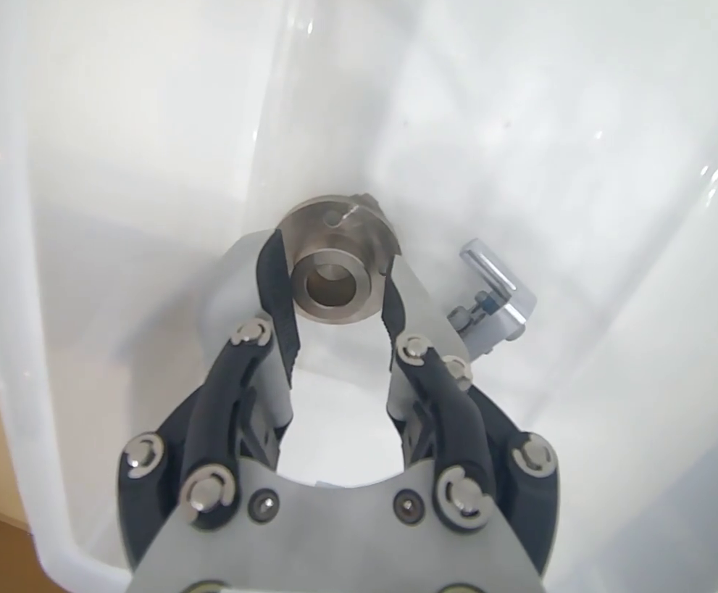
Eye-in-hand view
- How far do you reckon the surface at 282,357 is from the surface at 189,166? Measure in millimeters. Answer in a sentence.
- As the crow flies, the surface at 282,357 to the surface at 189,166 is 83 mm.
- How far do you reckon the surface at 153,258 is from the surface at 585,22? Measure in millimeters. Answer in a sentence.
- As the crow flies, the surface at 153,258 to the surface at 585,22 is 179 mm.
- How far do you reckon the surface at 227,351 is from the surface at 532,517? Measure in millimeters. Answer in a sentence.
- As the crow flies, the surface at 227,351 to the surface at 532,517 is 74 mm.
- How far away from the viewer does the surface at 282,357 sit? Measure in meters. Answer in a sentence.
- Seen from the camera, the surface at 282,357 lies at a depth of 0.097 m.
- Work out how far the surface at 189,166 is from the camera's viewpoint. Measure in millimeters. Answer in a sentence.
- The range from the camera to the surface at 189,166 is 122 mm.
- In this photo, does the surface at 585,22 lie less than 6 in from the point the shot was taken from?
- Yes
